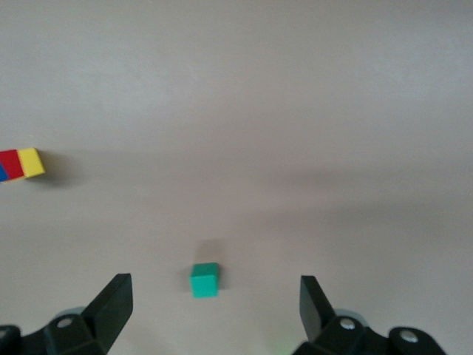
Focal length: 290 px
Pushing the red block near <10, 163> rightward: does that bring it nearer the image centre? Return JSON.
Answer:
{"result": "yes"}
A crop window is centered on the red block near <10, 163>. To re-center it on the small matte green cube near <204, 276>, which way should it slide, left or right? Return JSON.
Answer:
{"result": "right"}
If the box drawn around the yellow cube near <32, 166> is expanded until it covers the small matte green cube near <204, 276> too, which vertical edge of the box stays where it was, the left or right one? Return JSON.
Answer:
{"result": "left"}
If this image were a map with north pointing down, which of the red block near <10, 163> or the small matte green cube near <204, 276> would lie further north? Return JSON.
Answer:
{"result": "the small matte green cube"}
